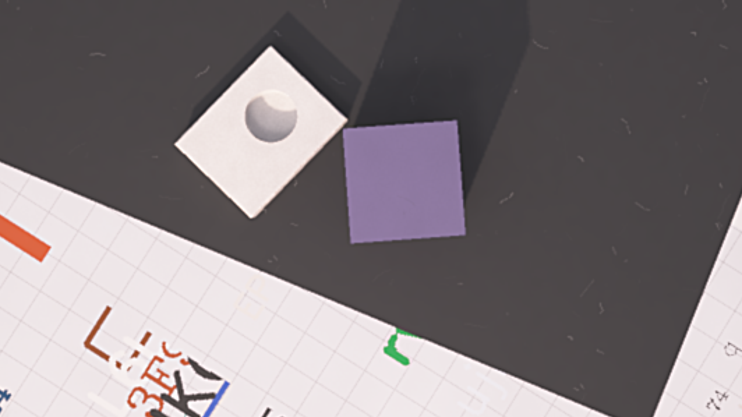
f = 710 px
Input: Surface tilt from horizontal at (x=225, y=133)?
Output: approx. 0 degrees
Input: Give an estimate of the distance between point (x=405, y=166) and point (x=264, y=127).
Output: approx. 8 cm
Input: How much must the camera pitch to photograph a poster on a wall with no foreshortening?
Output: approx. 88 degrees
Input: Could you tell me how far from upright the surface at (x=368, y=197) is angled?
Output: approx. 90 degrees
